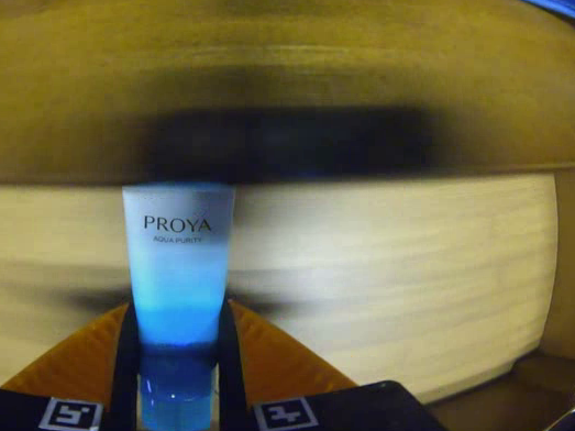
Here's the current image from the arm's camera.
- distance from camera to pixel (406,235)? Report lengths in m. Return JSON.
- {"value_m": 0.178}
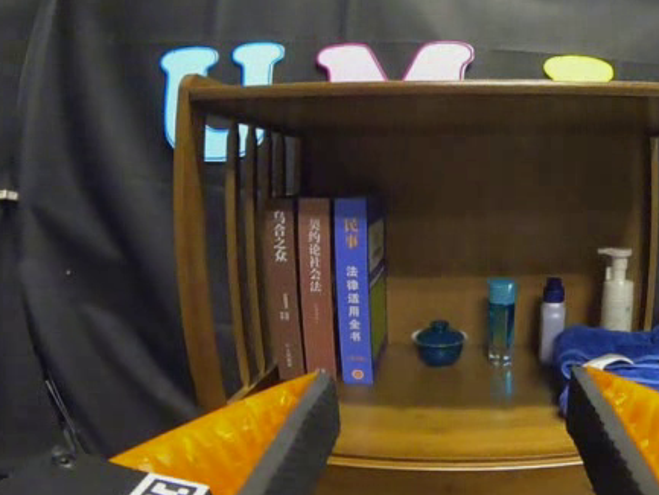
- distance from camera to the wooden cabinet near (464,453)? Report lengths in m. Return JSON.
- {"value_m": 0.435}
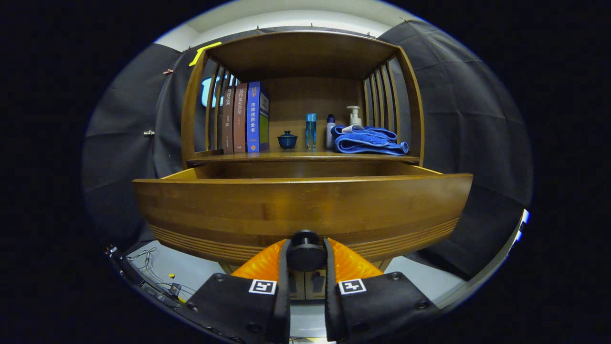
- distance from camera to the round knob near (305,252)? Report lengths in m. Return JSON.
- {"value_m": 0.111}
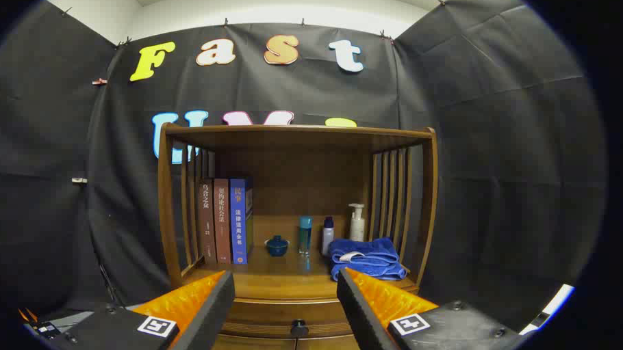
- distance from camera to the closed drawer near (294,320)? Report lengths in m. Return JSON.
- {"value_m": 0.375}
